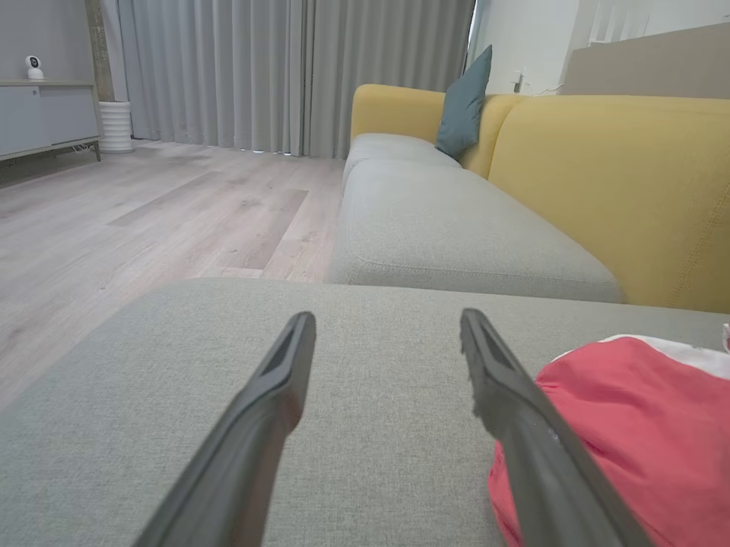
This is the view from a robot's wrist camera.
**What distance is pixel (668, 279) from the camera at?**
about 2.1 ft

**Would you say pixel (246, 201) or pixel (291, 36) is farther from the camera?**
pixel (291, 36)

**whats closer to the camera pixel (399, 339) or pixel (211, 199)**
pixel (399, 339)

